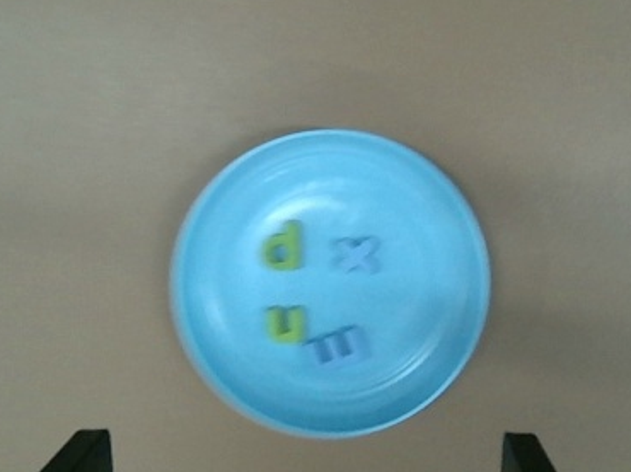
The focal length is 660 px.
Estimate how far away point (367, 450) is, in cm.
46.3
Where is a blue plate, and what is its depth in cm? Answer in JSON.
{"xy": [333, 271], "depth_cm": 44.3}
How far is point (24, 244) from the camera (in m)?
0.442
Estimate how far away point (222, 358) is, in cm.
43.7
